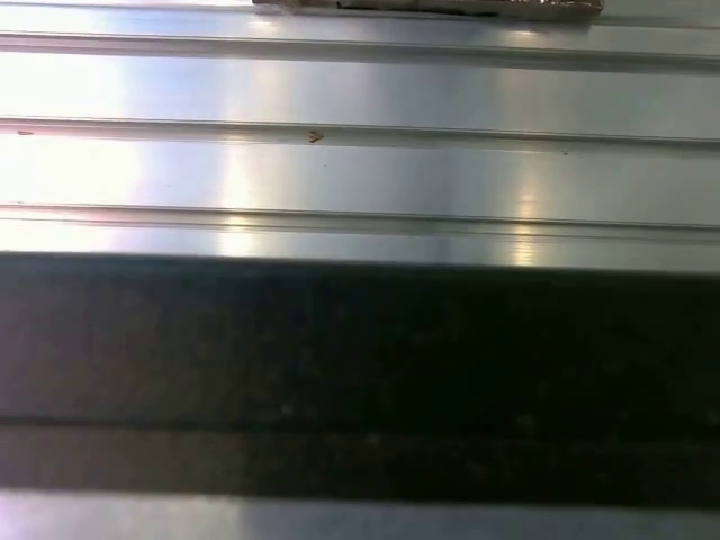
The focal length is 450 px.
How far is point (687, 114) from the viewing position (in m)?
0.206

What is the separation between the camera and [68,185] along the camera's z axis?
20.2cm

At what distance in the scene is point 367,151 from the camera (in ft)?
0.673

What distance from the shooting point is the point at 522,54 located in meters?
0.205

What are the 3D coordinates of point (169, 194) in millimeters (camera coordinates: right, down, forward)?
(-86, -37, 203)

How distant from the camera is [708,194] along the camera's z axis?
20.1 cm

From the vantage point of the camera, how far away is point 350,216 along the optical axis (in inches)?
7.90

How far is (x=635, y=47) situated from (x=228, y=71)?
0.620ft

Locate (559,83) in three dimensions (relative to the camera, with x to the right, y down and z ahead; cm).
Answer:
(9.4, -8.9, 20.6)

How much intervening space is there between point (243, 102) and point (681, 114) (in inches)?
8.00

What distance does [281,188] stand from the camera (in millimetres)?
203

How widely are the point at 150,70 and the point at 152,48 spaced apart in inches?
0.40

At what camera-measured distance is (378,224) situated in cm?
20.0

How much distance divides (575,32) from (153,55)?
0.197 m

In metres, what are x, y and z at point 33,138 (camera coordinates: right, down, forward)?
(-0.150, -0.063, 0.205)

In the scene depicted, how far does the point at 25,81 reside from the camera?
0.205 metres

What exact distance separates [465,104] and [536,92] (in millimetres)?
34

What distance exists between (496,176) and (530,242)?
0.111 ft
